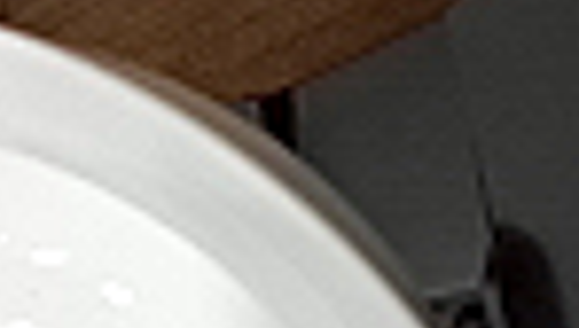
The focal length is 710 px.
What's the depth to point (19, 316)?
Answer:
0.148 meters.
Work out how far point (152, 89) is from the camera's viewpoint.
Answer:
0.108 meters.
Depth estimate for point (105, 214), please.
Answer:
0.137 meters.
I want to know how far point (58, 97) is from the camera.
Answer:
0.109 meters.
